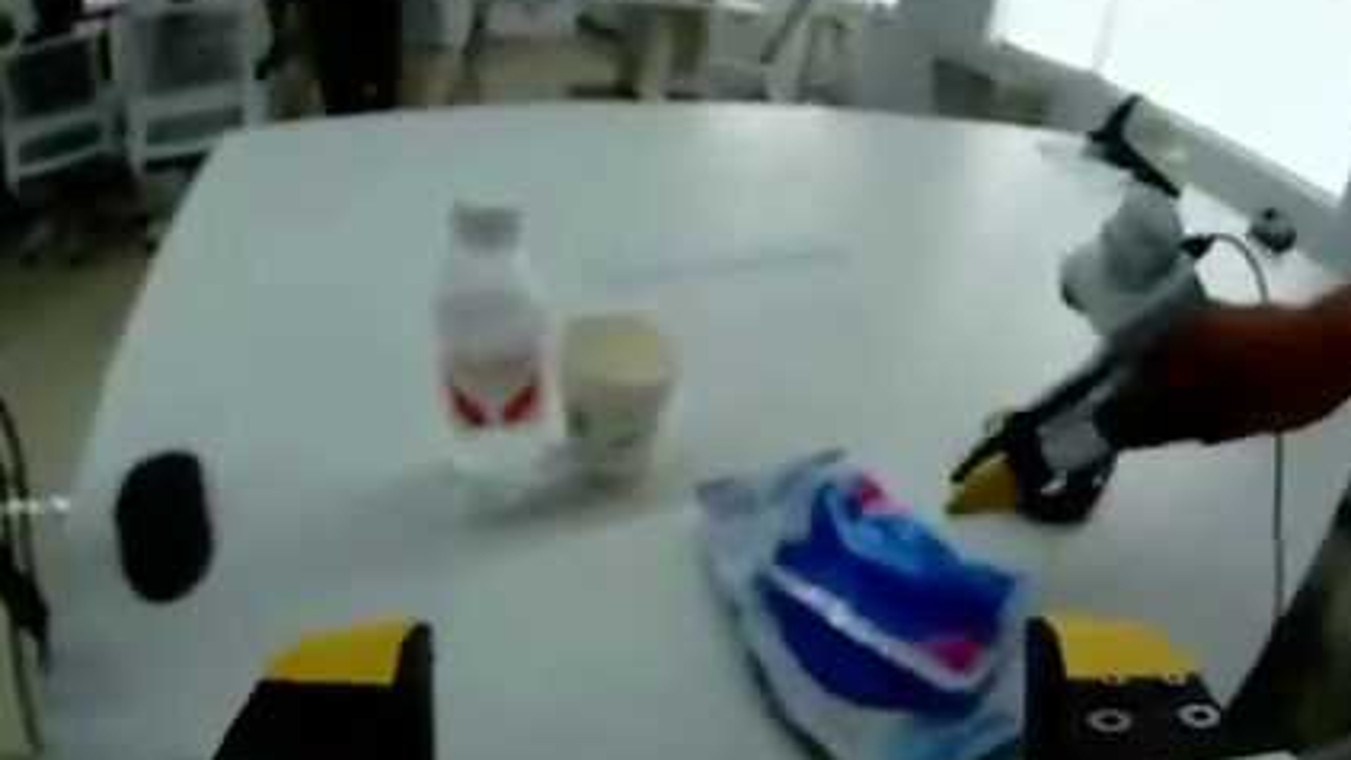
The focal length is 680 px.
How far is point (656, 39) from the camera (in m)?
3.355
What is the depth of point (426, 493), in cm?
35.7
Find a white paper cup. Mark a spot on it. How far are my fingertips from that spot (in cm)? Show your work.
Where the fingertips would meet: pixel (718, 596), depth ≈ 12.4 cm
White paper cup: pixel (621, 365), depth ≈ 36.3 cm
Forward = object depth - fingertip depth = 36.3 - 12.4 = 23.9 cm
Right of the fingertips ≈ -5.7 cm
Down from the fingertips ≈ -3.4 cm
Straight-line distance = √(forward² + right² + down²) = √(23.9² + (-5.7)² + (-3.4)²) = 24.8 cm
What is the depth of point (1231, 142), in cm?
191.0
